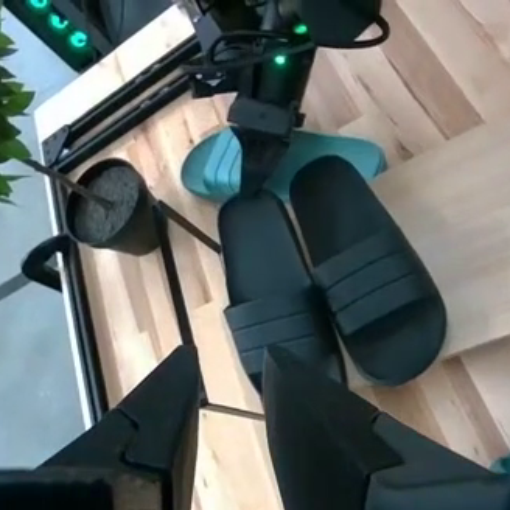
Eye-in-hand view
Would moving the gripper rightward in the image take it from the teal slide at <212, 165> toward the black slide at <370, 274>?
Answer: yes
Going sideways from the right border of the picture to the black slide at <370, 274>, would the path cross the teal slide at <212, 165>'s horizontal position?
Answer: no
